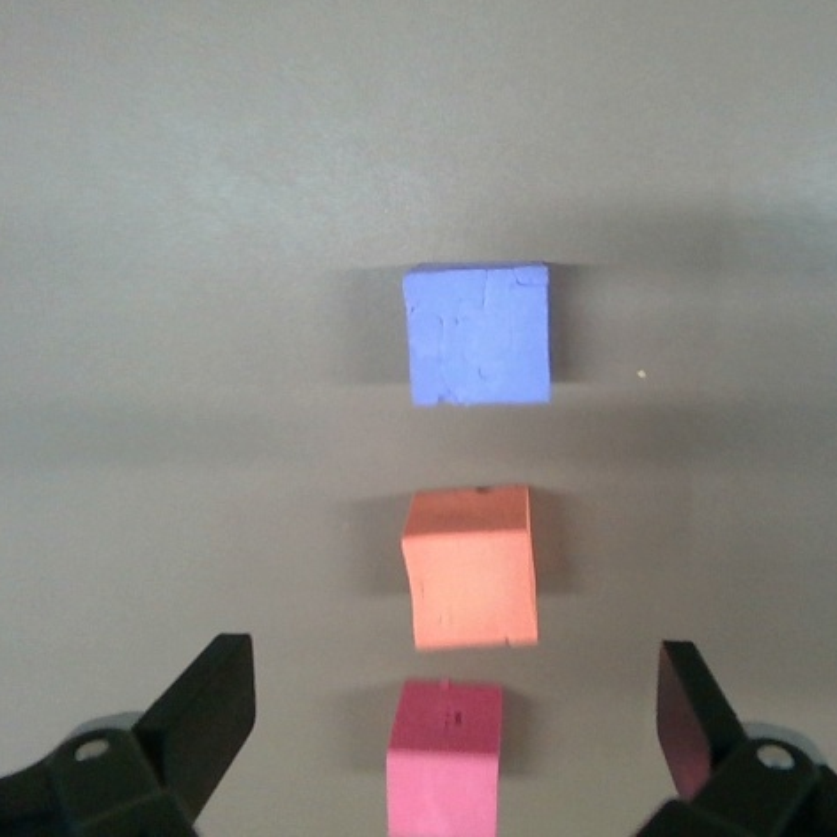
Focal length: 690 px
[request] In which lateral direction, left or right, does the pink cube near (442, 770) sit relative to the gripper?
[reply] left
[request] What tool-frame translation puts the tip on the purple-blue cube near (477, 318)? In m, please. No need to be exact.
[reply] right: 0.00 m, up: 0.09 m, forward: 0.14 m
[request] What is the separation between the fingertips and the small matte orange foam cube near (469, 552)? In m, please. No need to be exact.
[reply] approx. 0.16 m
